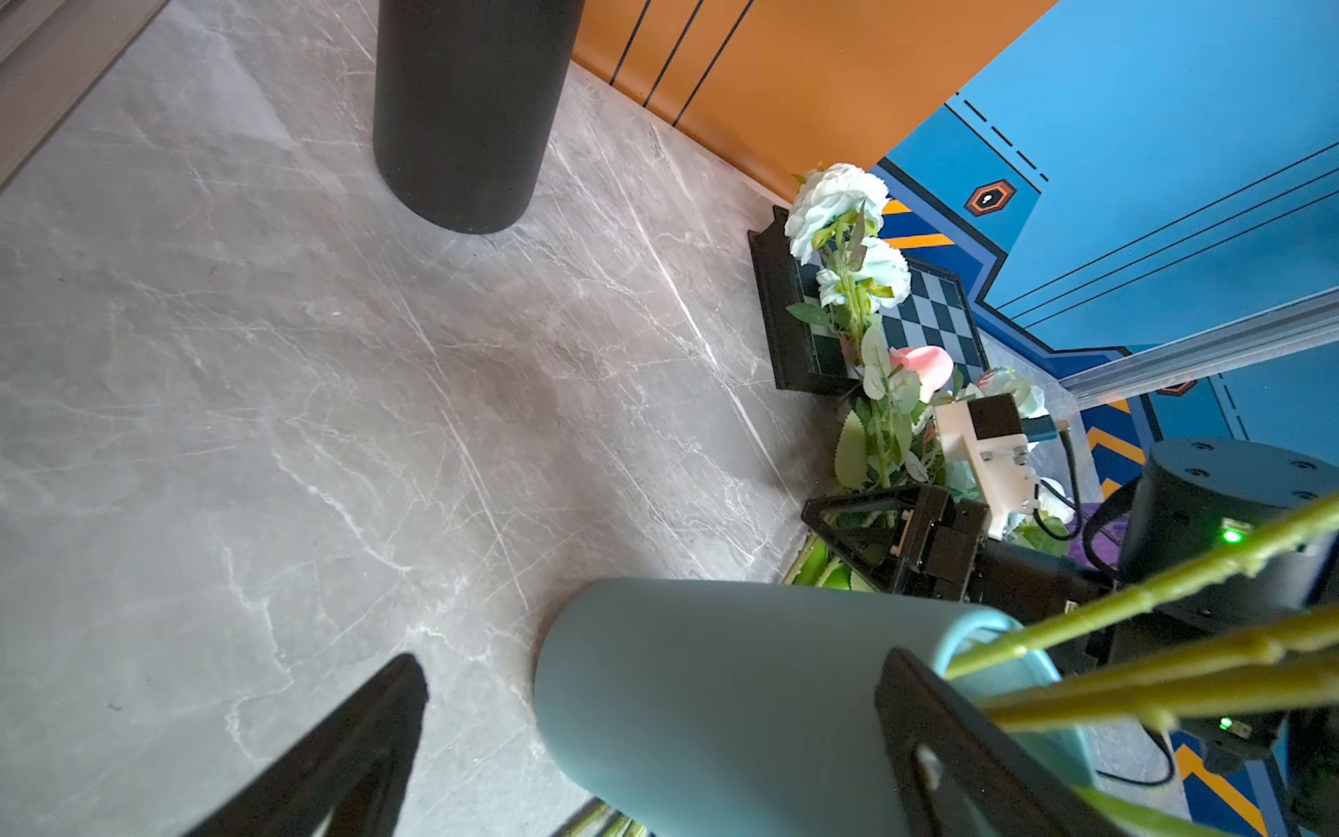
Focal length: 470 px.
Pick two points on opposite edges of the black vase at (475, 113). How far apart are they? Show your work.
Real size ~ 9.8 cm
Edges: (374, 108), (553, 118)
Size in pixels = sqrt((553 - 374)**2 + (118 - 108)**2) = 179 px
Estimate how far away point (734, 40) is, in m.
0.42
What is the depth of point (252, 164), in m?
0.26
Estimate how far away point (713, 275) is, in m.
0.42
